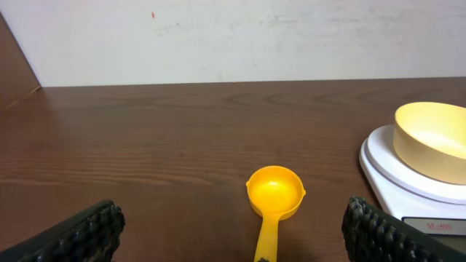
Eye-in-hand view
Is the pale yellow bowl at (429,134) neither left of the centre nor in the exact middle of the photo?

yes

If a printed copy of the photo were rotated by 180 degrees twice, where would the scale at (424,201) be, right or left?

right

